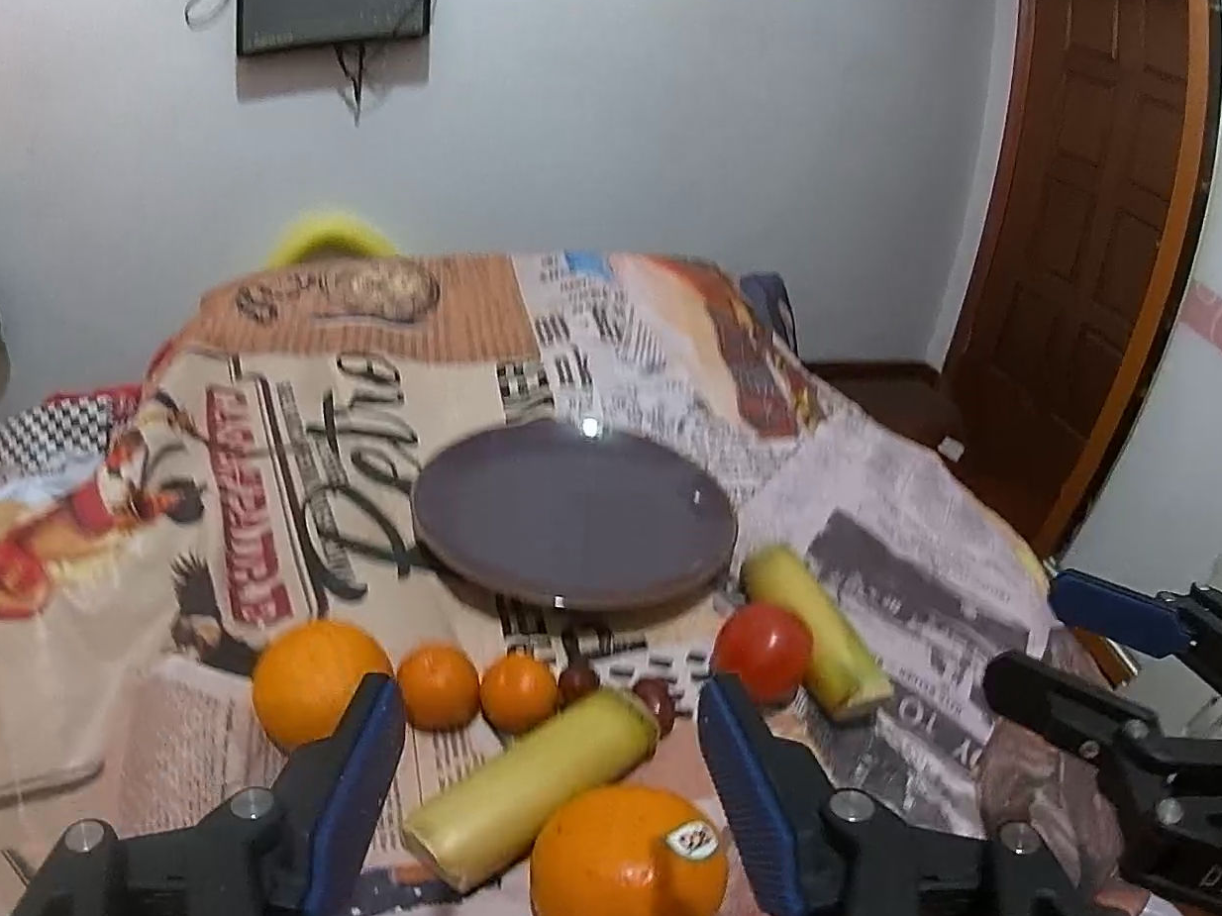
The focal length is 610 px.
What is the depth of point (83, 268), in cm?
98.6
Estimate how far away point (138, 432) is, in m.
0.341
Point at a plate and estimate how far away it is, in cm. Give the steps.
Pixel: (581, 514)
Edge pixels: (413, 514), (734, 514)
Span in the image = 734 - 413 = 321 px
Real span: about 19.1 cm
Distance = focal length * real span / span in the image = 610 * 19.1 / 321 = 36.3 cm
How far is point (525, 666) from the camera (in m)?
0.258
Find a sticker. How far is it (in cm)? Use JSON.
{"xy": [691, 841], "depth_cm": 16.9}
